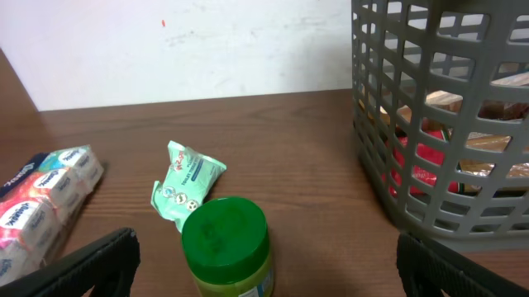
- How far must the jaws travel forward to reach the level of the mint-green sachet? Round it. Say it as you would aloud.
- Twenty-two centimetres
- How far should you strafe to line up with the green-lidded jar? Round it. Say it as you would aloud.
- Left: three centimetres
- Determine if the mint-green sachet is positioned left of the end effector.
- Yes
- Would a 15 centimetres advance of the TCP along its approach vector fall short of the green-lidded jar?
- No
